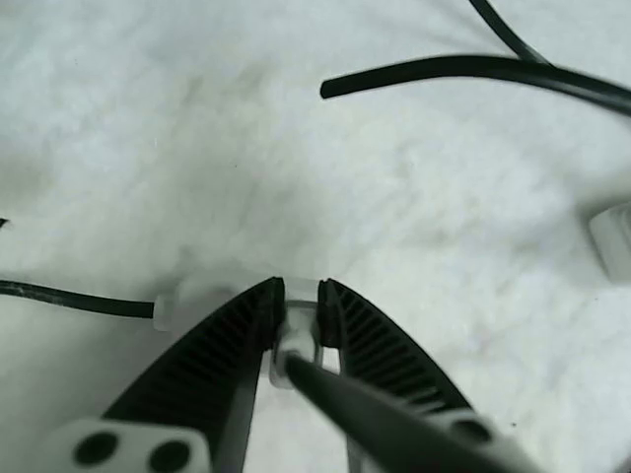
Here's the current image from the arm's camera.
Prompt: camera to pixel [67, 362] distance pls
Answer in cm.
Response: About 16.2 cm.

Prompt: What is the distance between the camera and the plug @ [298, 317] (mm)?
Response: About 130 mm.

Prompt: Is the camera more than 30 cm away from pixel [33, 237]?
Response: Nope.

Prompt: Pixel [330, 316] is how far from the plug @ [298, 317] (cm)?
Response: About 1.2 cm.

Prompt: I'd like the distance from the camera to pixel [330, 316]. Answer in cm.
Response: About 12.3 cm.

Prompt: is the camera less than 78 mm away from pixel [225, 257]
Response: Nope.

